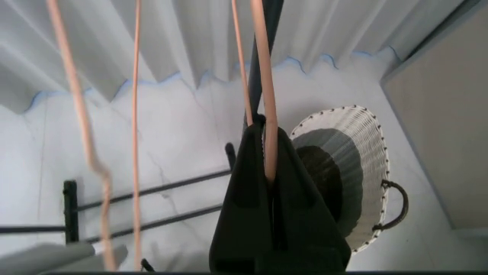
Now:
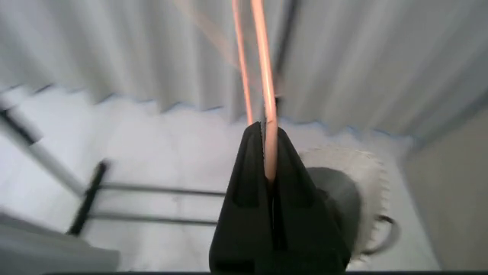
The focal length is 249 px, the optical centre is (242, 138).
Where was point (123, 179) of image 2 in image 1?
[99, 191]
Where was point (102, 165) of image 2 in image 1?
[70, 184]
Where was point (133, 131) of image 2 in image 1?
[86, 132]
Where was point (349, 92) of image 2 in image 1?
[324, 23]
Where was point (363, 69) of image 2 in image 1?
out of view
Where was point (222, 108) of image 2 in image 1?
[179, 72]
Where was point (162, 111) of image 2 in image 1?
[109, 98]
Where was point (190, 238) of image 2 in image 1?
[193, 230]
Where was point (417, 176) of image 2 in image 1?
[402, 96]
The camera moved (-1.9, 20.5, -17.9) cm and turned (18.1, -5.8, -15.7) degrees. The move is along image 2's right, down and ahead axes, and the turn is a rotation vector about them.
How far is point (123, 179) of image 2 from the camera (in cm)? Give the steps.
In image 1: (99, 191)
Lens distortion: small
With the camera's turn undone = (99, 191) rotated by (-18.1, 5.8, 15.7) degrees = (99, 234)
Disparity in y = 234 - 179 = 55 px
Pixels from centre = 234 - 138 = 96 px
Depth = (focal length · move down - pixels from centre · move ahead) / disparity = (249 · 20.5 - 96 · (-17.9)) / 55 = (5104.5 - (-1718.4)) / 55 = 6822.9 / 55 = 124.1 cm
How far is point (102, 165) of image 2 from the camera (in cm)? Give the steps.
In image 1: (70, 184)
Lens distortion: small
With the camera's turn undone = (70, 184) rotated by (-18.1, 5.8, 15.7) degrees = (76, 218)
Disparity in y = 218 - 165 = 53 px
Pixels from centre = 218 - 138 = 80 px
Depth = (focal length · move down - pixels from centre · move ahead) / disparity = (249 · 20.5 - 80 · (-17.9)) / 53 = (5104.5 - (-1432)) / 53 = 6536.5 / 53 = 123.3 cm
